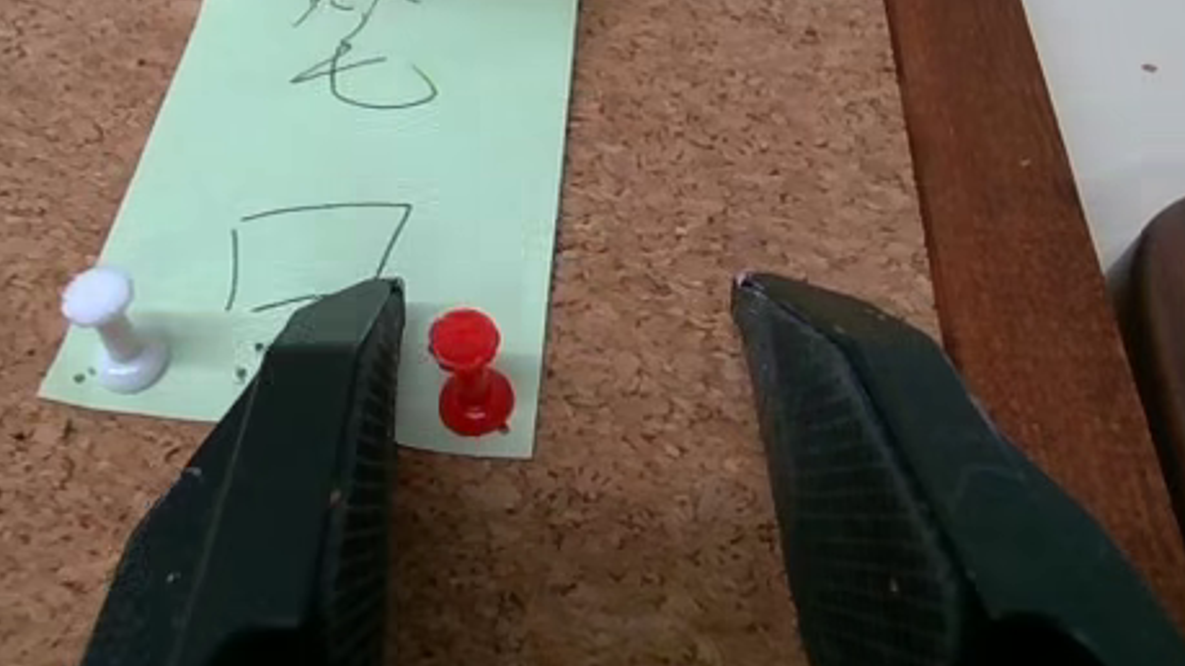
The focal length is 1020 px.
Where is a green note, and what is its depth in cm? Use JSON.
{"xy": [362, 122], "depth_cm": 12.6}
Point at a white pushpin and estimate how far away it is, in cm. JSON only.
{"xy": [99, 295], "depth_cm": 9.5}
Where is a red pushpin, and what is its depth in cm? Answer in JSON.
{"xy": [476, 398], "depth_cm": 10.1}
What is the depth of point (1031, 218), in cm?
11.6
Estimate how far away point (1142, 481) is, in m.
0.10
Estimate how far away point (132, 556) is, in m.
0.07
